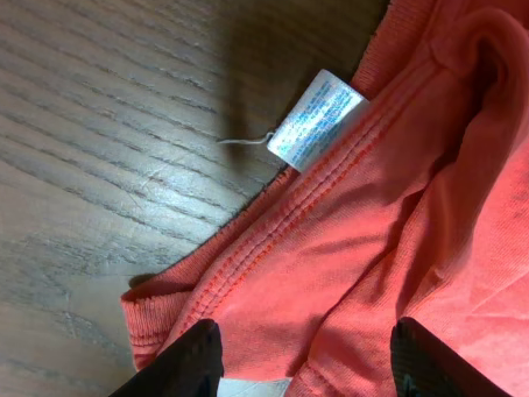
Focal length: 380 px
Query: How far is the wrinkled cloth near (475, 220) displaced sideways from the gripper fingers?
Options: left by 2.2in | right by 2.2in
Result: right by 2.2in
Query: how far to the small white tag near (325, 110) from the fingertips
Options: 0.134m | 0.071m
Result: 0.071m
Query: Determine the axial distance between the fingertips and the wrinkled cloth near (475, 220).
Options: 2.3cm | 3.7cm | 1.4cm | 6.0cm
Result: 3.7cm
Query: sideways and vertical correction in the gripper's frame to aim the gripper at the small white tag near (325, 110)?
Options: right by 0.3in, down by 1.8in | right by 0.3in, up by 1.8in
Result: right by 0.3in, up by 1.8in
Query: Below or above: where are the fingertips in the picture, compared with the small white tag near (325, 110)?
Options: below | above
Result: below
